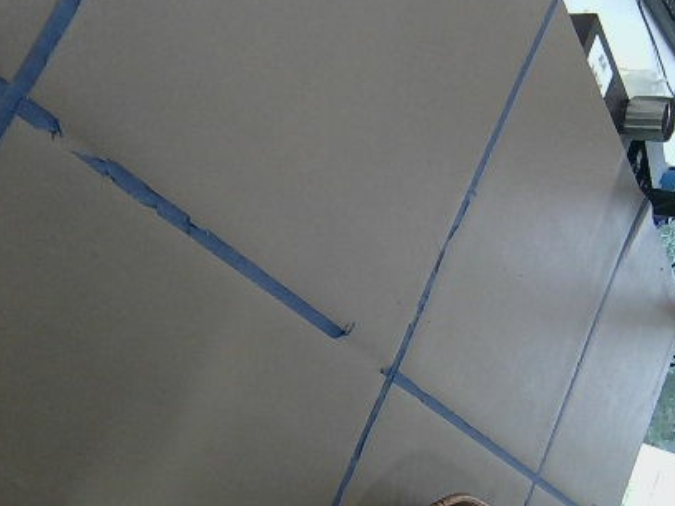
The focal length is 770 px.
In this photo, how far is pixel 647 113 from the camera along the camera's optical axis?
1.020 meters

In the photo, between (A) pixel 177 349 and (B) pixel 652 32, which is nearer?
(A) pixel 177 349

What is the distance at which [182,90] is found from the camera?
1.375ft

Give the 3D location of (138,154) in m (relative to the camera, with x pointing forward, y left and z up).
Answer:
(0.403, 0.105, 0.052)

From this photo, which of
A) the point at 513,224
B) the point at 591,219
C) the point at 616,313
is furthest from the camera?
the point at 616,313

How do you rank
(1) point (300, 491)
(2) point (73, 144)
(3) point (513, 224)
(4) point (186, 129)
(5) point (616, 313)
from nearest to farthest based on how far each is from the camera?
(2) point (73, 144) < (4) point (186, 129) < (1) point (300, 491) < (3) point (513, 224) < (5) point (616, 313)

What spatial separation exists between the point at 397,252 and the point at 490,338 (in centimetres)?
20.8

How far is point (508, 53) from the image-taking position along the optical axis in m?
0.692

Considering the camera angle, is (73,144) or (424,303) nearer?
(73,144)

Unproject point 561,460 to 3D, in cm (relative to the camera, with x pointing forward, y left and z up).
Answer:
(99.9, -28.8, -26.7)

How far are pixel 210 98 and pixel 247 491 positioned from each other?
266 millimetres

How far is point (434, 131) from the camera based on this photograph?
622 millimetres

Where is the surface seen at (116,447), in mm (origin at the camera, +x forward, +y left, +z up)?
(427, 125, -110)

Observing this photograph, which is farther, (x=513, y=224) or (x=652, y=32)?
(x=652, y=32)

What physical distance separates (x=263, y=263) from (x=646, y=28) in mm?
967

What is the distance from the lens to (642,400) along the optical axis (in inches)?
48.67

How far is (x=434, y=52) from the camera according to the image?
0.601m

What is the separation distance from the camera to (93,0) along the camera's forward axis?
367mm

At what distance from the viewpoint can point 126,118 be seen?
1.291 ft

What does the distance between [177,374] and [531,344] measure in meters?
0.506

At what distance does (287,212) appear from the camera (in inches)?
19.78

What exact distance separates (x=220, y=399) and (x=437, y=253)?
0.838 ft

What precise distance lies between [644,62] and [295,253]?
0.938m
